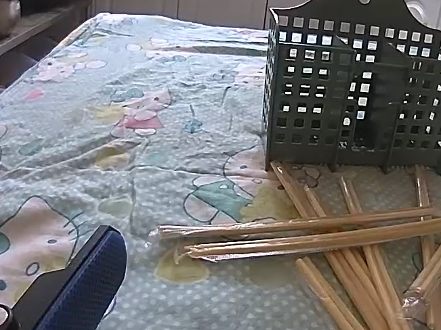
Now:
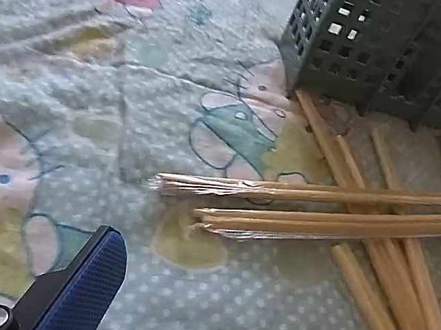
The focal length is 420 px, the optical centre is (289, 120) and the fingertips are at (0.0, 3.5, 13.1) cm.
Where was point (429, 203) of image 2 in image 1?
[393, 218]
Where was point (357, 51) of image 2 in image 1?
[308, 120]
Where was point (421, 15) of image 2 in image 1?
[348, 76]
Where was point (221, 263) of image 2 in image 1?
[204, 278]
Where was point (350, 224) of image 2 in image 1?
[310, 241]
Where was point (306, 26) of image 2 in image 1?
[267, 113]
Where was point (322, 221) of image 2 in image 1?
[286, 242]
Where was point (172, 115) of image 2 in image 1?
[170, 194]
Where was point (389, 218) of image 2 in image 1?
[348, 232]
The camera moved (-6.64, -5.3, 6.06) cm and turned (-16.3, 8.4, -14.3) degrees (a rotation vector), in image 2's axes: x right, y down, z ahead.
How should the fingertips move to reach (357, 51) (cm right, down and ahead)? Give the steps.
Match in image 1: (308, 120)
Lens distortion: small
Without the rotation = (308, 120) rotated by (16.3, -8.4, 14.3) degrees = (261, -5)
Parallax in x = 261 - 357 = -96 px
Pixels from centre = 261 - 289 = -28 px
Depth = (focal length * move right - pixels from centre * move ahead) / parallax = (420 * (-6.64) - (-28) * 6.06) / (-96) = (-2788.8 - (-169.68)) / (-96) = -2619.12 / (-96) = 27.3 cm
Right of the camera = (x - centre x) * depth / focal length = (357 - 289) * 27.3 / 420 = 4.4 cm
Down from the camera = (y - centre y) * depth / focal length = (51 - 120) * 27.3 / 420 = -4.5 cm
Offset = (right, down, depth) - fingertips = (4.4, -4.5, 27.3) - (0.0, 3.5, 13.1) = (4.4, -8.0, 14.2) cm
Would the fingertips close on that exact spot? no
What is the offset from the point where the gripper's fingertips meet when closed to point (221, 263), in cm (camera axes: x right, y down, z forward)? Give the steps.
Match in image 1: (204, 278)
Lens distortion: noticeable, but triangulation still works here
Without the rotation = (204, 278) rotated by (16.3, -8.4, 14.3) degrees = (123, 124)
Parallax in y = 124 - 263 = -139 px
Pixels from centre = 124 - 120 = 4 px
Depth = (focal length * move down - pixels from centre * move ahead) / parallax = (420 * (-5.3) - 4 * 6.06) / (-139) = (-2226 - 24.24) / (-139) = -2250.24 / (-139) = 16.2 cm
Right of the camera ≈ -2.7 cm
Down from the camera ≈ 5.8 cm
Offset = (right, down, depth) - fingertips = (-2.7, 5.8, 16.2) - (0.0, 3.5, 13.1) = (-2.7, 2.3, 3.1) cm
Would the fingertips close on that exact spot? no
